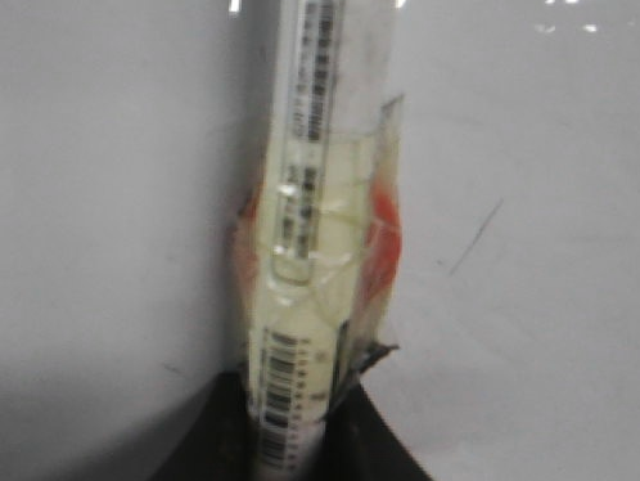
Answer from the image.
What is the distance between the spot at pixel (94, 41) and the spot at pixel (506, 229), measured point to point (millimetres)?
81 millimetres.
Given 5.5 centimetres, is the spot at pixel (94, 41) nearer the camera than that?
No.
